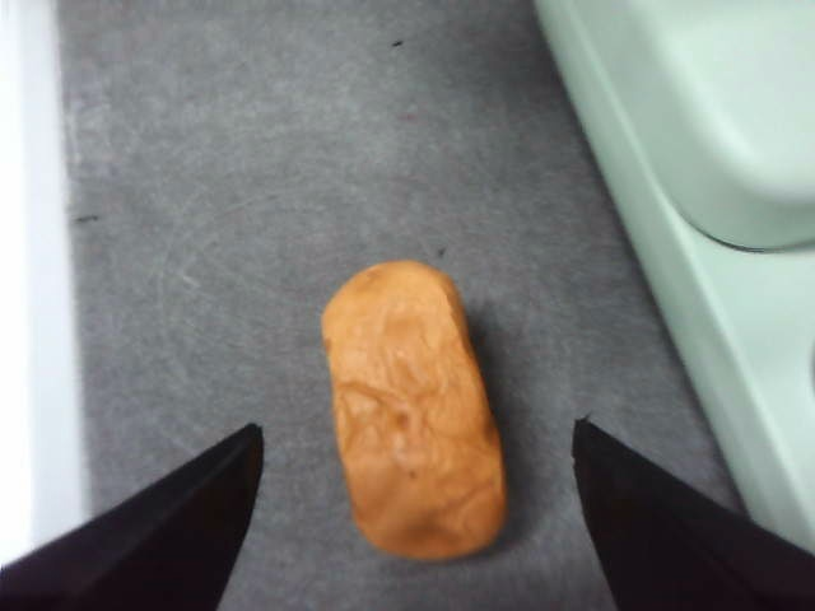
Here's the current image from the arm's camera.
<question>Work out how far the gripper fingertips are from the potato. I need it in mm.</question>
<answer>38</answer>
